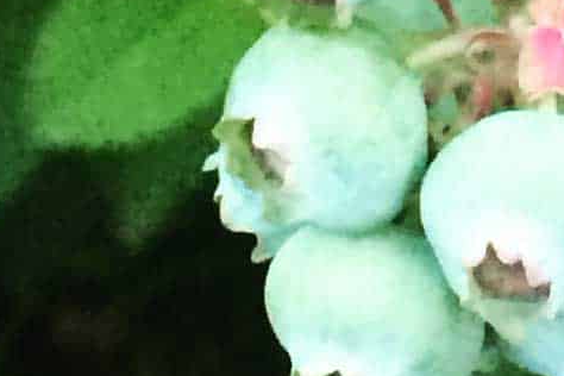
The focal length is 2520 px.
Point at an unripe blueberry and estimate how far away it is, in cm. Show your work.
Position in the image: (317, 137)
Edges: (225, 225), (393, 60)
Size in pixels = √((393 − 225)² + (225 − 60)²) = 235 px
Real size ≈ 1.3 cm
Depth = focal length × real size ÷ size in pixels = 2520 × 1.3 ÷ 235 = 13.9 cm
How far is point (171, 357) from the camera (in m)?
0.28
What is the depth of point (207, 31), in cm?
19.5
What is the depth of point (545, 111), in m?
0.14
